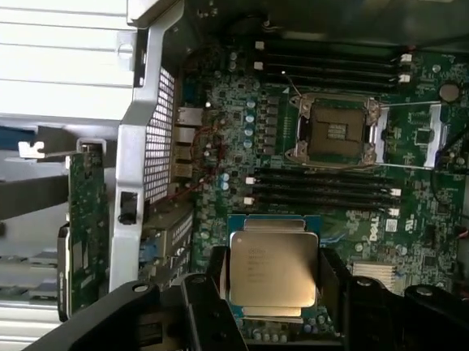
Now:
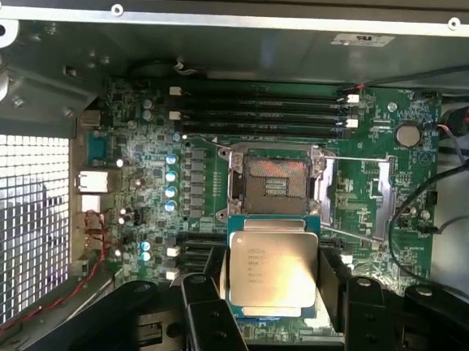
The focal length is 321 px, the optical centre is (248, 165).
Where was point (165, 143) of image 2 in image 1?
[244, 91]
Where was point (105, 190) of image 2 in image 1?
[200, 123]
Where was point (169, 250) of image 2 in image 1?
[247, 178]
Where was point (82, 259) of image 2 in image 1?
[175, 182]
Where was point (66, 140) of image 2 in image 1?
[173, 78]
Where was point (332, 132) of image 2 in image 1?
[385, 88]
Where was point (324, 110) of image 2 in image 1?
[380, 68]
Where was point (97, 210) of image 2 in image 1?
[191, 141]
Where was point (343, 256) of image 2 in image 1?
[393, 189]
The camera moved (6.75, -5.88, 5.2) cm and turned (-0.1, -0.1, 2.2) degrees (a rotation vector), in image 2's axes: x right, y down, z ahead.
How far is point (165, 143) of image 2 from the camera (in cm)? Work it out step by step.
Match in image 1: (244, 91)
Lens distortion: small
Corrected for the turn = (244, 91) rotated by (0.1, 0.1, -2.2) degrees = (242, 91)
Shift in x = 242 − 165 = 77 px
Pixels from centre = 242 − 248 = -6 px
Depth = (focal length × move right − pixels from centre × move ahead) ÷ shift = (321 × 6.75 − (-6) × 5.2) ÷ 77 = (2166.75 − (-31.2)) ÷ 77 = 2197.95 ÷ 77 = 28.5 cm
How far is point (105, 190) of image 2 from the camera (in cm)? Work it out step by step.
Match in image 1: (200, 123)
Lens distortion: small
Corrected for the turn = (200, 123) rotated by (0.1, 0.1, -2.2) degrees = (199, 124)
Shift in x = 199 − 105 = 94 px
Pixels from centre = 199 − 248 = -49 px
Depth = (focal length × move right − pixels from centre × move ahead) ÷ shift = (321 × 6.75 − (-49) × 5.2) ÷ 94 = (2166.75 − (-254.8)) ÷ 94 = 2421.55 ÷ 94 = 25.8 cm
